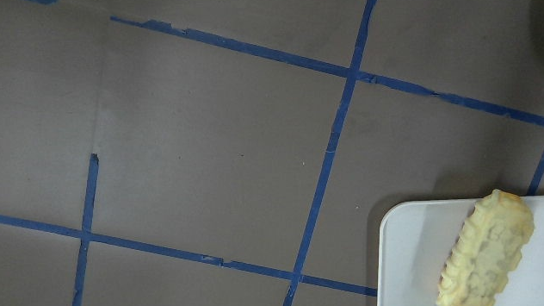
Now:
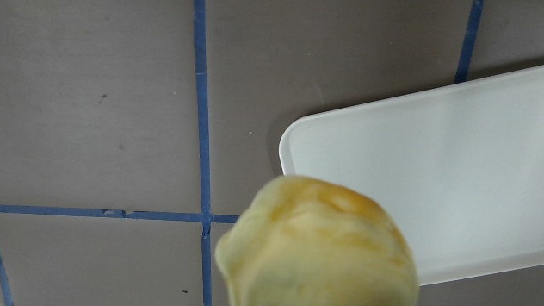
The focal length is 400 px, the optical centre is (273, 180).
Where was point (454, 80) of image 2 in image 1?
[526, 193]
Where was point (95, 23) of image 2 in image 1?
[255, 96]
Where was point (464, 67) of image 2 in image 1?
[535, 184]
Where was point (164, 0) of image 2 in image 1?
[318, 90]
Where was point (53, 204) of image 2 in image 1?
[158, 243]
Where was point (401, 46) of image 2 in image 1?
[492, 160]
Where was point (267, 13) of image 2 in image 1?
[396, 115]
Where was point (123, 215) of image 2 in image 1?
[221, 263]
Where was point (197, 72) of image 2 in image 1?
[327, 151]
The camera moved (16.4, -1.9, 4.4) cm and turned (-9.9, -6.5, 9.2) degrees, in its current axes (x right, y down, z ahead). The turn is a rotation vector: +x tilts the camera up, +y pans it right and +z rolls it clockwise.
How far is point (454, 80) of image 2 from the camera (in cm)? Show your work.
Match in image 1: (526, 193)
Lens distortion: small
With the camera's turn undone = (526, 193) rotated by (9.9, 6.5, -9.2) degrees = (593, 73)
Parallax in x = 593 - 454 = 139 px
Pixels from centre = 593 - 273 = 320 px
Depth = (focal length * move right - pixels from centre * move ahead) / parallax = (400 * 16.4 - 320 * 4.4) / 139 = (6560 - 1408) / 139 = 5152 / 139 = 37.1 cm
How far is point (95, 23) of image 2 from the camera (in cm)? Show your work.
Match in image 1: (255, 96)
Lens distortion: small
With the camera's turn undone = (255, 96) rotated by (9.9, 6.5, -9.2) degrees = (281, 21)
Parallax in x = 281 - 95 = 186 px
Pixels from centre = 281 - 273 = 8 px
Depth = (focal length * move right - pixels from centre * move ahead) / parallax = (400 * 16.4 - 8 * 4.4) / 186 = (6560 - 35.2) / 186 = 6524.8 / 186 = 35.1 cm
